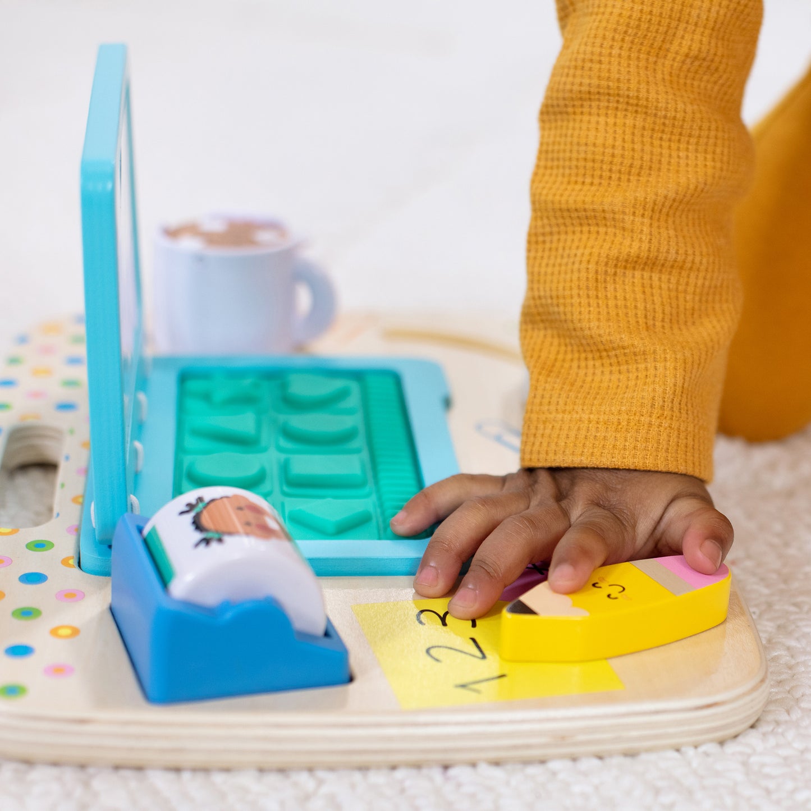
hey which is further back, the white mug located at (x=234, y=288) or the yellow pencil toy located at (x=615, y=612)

The white mug

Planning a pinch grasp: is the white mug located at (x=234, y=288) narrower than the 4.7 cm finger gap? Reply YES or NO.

NO

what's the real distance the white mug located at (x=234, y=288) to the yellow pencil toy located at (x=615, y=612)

28.6 cm

